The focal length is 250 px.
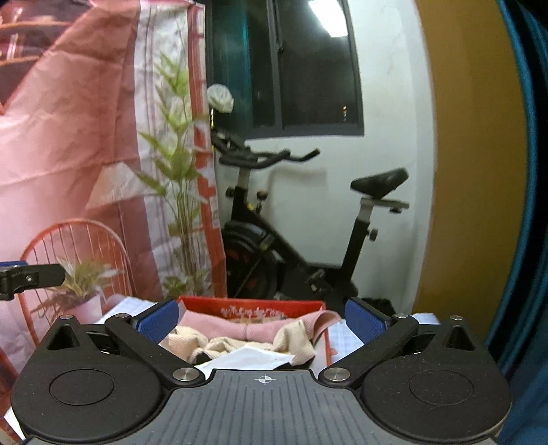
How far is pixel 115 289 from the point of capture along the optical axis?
74.7 cm

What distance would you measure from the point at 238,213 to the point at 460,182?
991mm

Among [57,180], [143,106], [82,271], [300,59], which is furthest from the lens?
[300,59]

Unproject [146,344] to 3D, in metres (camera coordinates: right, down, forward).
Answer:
(-0.035, 0.032, 0.068)

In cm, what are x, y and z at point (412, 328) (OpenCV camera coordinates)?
(5.3, 3.1, 7.4)

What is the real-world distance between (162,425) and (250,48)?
1916 mm

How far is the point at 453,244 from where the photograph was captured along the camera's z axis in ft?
1.838

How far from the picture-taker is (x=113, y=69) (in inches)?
23.12

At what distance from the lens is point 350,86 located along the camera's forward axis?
1.180 m

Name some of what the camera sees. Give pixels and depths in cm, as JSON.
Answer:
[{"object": "pink cloth", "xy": [223, 325], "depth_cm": 46.5}]

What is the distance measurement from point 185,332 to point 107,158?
0.591 m

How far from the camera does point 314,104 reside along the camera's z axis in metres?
1.312

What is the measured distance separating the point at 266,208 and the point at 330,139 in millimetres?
553

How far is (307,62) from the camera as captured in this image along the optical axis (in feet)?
4.077

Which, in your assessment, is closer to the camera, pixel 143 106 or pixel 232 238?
pixel 143 106

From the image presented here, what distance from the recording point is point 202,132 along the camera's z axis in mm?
1014

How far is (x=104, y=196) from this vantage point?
2.214ft

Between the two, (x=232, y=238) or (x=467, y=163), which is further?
(x=232, y=238)
